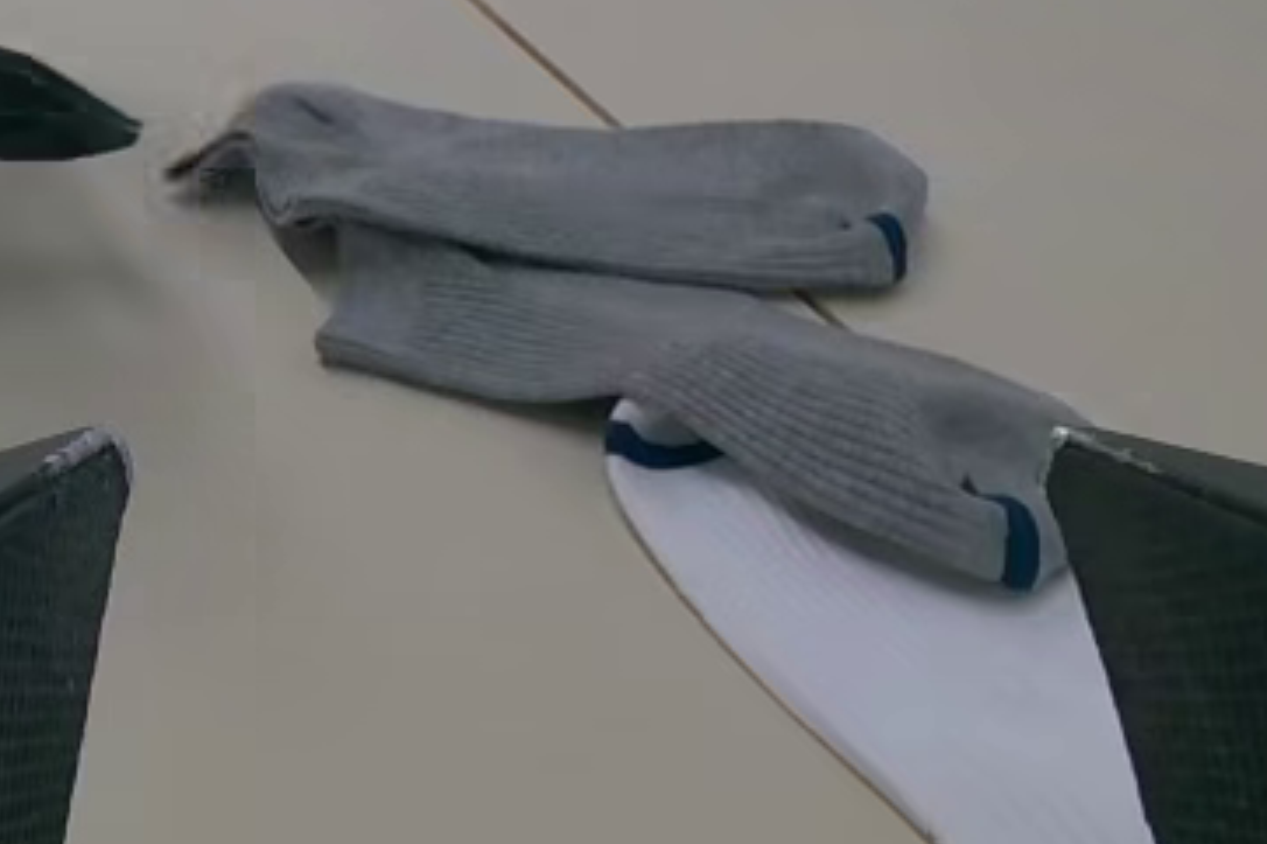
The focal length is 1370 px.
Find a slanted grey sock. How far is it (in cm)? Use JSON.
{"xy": [747, 204], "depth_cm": 36.5}
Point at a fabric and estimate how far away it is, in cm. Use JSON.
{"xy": [964, 702], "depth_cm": 25.0}
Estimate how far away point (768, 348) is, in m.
0.307
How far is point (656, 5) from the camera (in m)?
0.500
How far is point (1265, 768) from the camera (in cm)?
7.6
